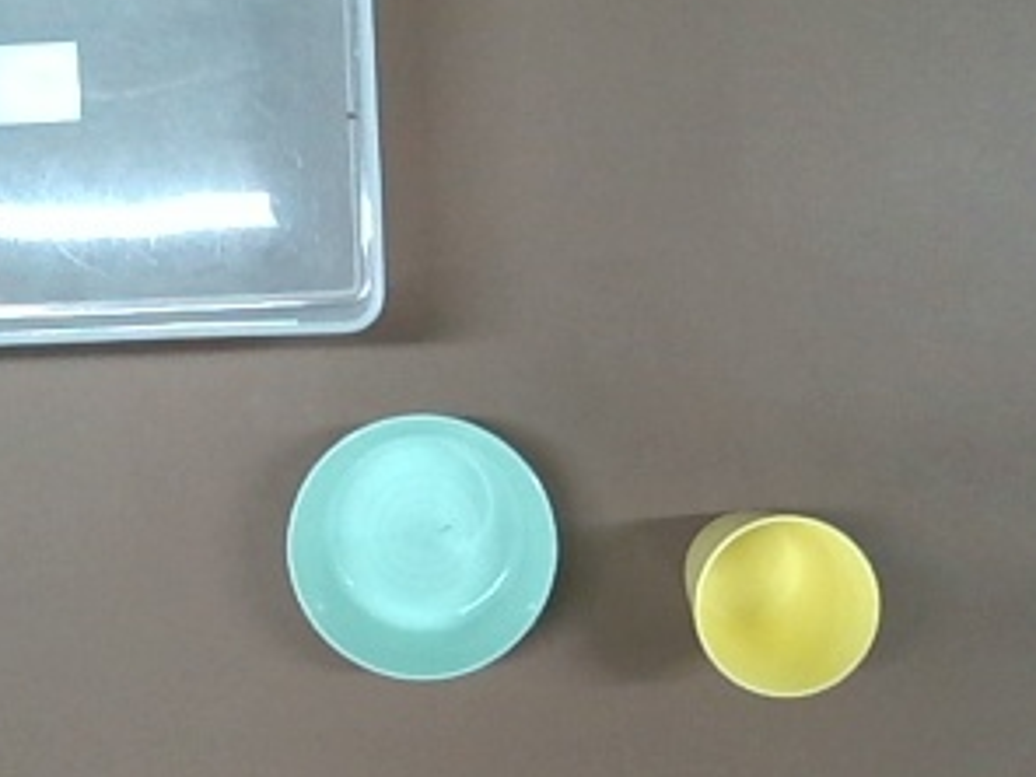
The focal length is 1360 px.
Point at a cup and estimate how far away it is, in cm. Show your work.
Location: (785, 603)
Edge pixels: (784, 516), (784, 694)
Apparent size = 694 − 516 = 178 px
Actual size ≈ 7.8 cm
Depth = focal length × actual size / apparent size = 1360 × 7.8 / 178 = 59.6 cm
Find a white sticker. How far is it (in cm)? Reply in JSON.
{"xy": [33, 82], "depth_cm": 62.2}
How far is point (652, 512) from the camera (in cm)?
64.1
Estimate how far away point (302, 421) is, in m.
0.64
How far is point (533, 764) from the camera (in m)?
0.66
